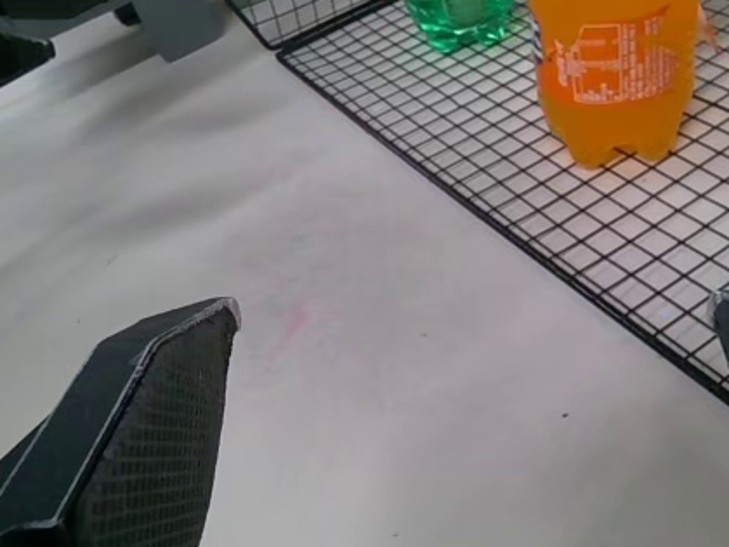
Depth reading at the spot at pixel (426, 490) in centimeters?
18.8
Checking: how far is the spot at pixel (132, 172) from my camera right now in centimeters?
36.1
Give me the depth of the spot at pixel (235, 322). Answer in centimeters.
10.4
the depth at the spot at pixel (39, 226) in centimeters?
34.5
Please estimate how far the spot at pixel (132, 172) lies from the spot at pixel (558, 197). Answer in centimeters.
21.8
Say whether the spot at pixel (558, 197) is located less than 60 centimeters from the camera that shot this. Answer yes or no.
yes
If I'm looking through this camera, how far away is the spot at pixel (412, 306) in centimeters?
24.3
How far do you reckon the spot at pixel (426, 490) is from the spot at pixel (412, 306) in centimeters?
7.3
